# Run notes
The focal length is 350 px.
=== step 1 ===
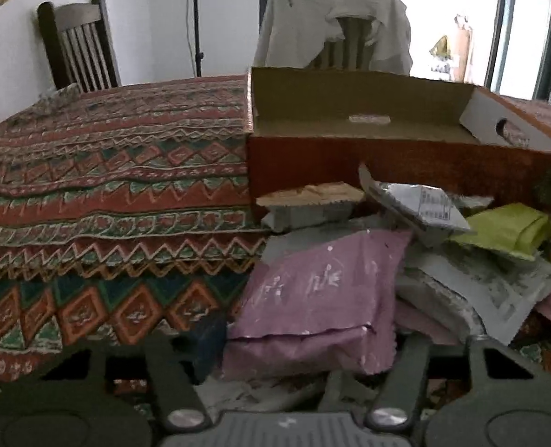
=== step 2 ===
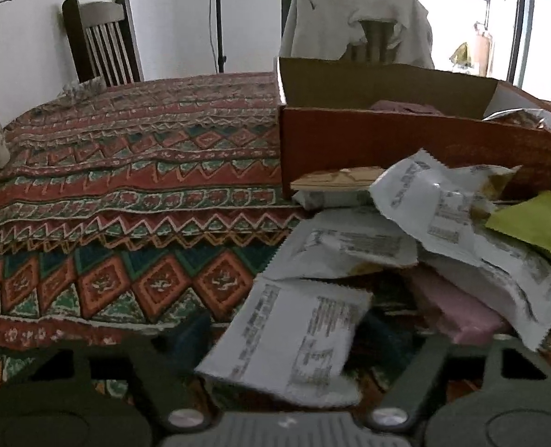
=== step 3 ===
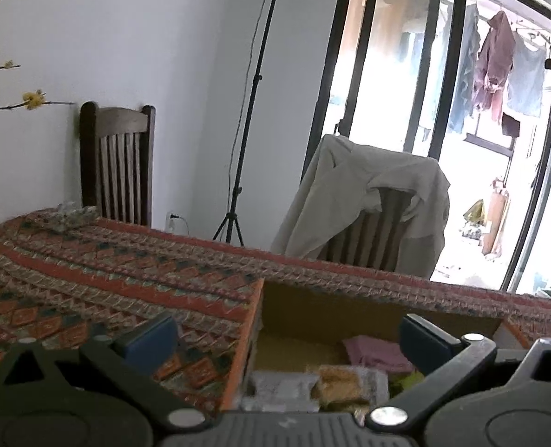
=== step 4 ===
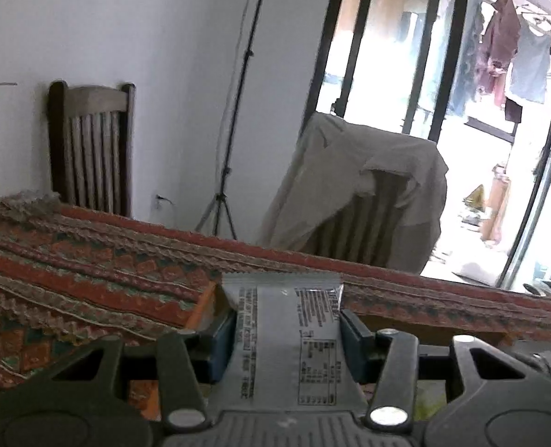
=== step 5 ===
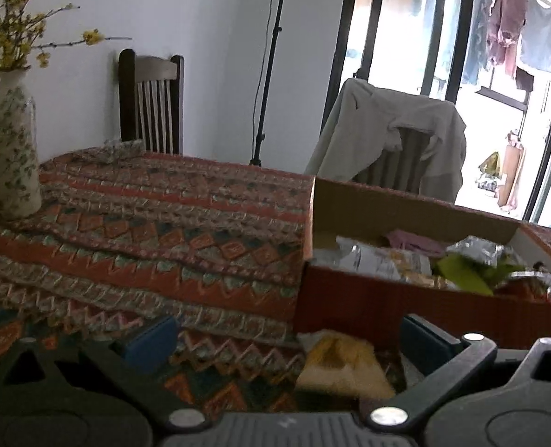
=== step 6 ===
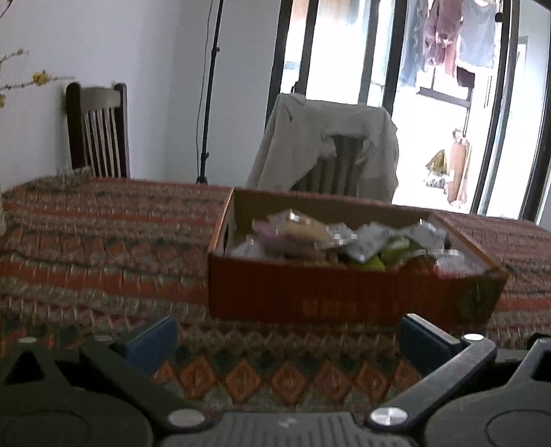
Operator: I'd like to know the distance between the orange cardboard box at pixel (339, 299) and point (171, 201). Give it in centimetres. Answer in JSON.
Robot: {"estimate_cm": 42.7}
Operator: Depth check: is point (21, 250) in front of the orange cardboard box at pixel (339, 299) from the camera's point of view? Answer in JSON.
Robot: {"estimate": false}
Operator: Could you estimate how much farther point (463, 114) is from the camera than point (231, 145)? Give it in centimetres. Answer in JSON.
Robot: {"estimate_cm": 170.4}
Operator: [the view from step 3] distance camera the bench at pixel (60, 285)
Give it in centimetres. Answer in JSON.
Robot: {"estimate_cm": 39.1}
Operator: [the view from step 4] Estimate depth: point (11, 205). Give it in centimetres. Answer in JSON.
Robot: {"estimate_cm": 50.0}
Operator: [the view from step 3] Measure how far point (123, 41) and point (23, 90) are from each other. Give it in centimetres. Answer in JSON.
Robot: {"estimate_cm": 39.4}
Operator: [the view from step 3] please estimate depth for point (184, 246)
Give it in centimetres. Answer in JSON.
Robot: {"estimate_cm": 59.3}
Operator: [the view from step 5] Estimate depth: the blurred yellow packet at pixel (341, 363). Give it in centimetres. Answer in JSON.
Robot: {"estimate_cm": 20.5}
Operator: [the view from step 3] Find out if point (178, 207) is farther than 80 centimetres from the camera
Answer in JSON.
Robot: {"estimate": true}
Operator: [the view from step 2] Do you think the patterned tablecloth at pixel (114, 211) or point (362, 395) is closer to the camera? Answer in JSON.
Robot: {"estimate": "point (362, 395)"}
